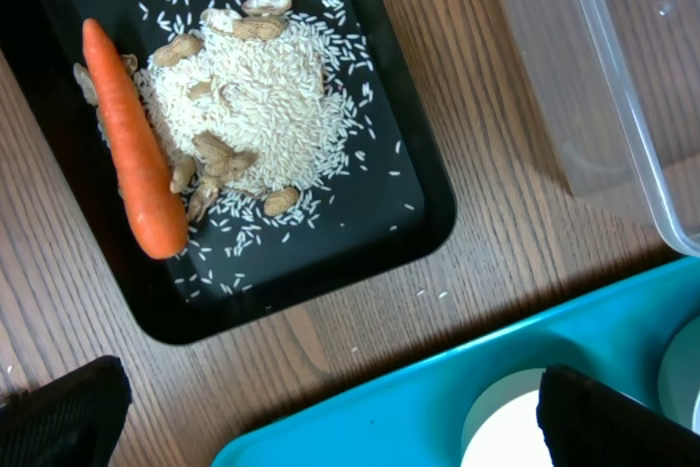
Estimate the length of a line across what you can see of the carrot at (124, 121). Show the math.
True size ≈ 13.4 cm
Opposite edges: (91, 19), (169, 255)
Size in the image = √((169 - 91)² + (255 - 19)²) = 249 px
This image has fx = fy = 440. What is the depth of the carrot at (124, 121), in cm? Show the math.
Depth = focal length · true size / size in the image = 440 · 13.4 / 249 = 23.7 cm
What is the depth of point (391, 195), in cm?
26.0
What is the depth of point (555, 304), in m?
0.271
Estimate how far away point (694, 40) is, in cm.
24.1
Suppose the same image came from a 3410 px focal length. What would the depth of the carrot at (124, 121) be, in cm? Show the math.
Depth = focal length · true size / size in the image = 3410 · 13.4 / 249 = 183.5 cm
